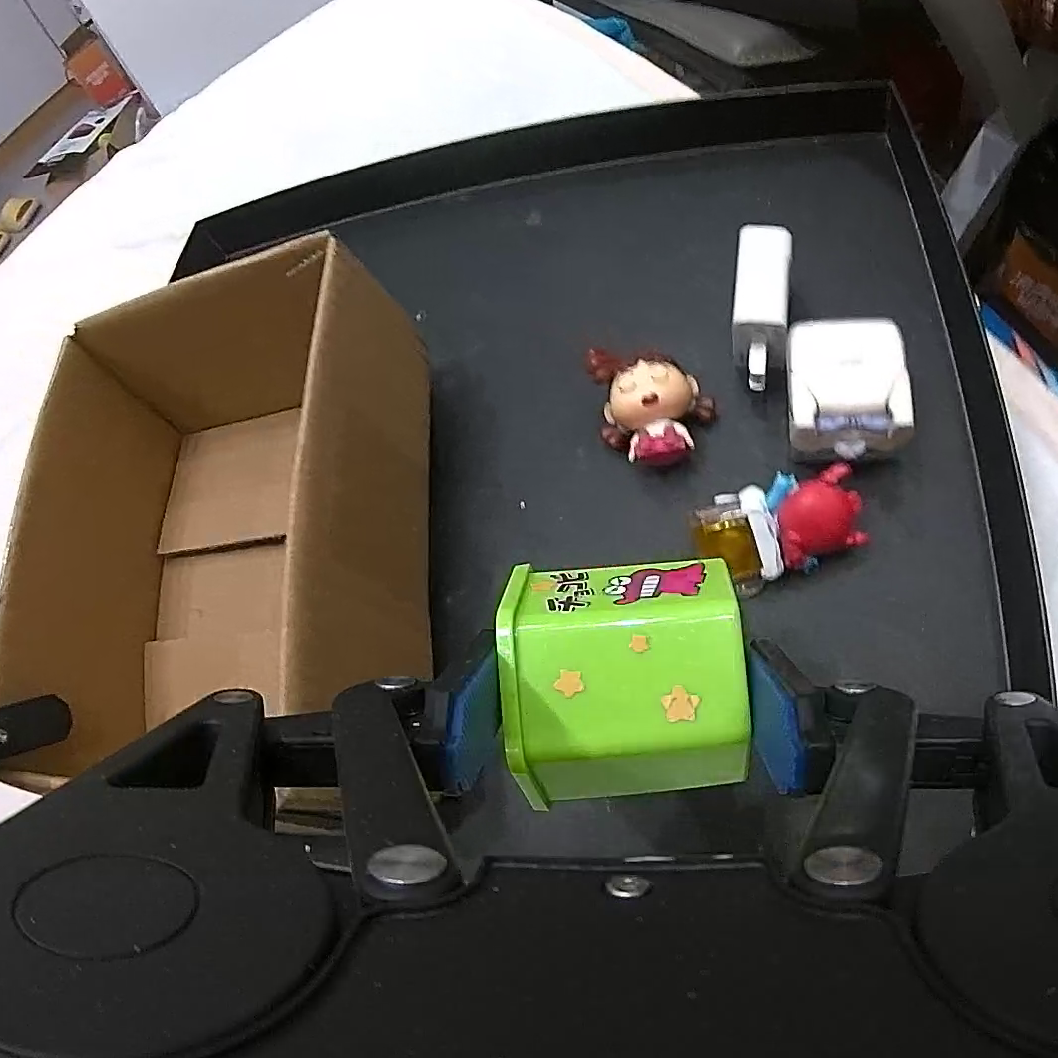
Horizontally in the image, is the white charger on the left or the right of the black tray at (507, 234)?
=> right
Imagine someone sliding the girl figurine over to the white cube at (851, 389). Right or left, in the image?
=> right
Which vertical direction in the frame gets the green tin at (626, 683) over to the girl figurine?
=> up
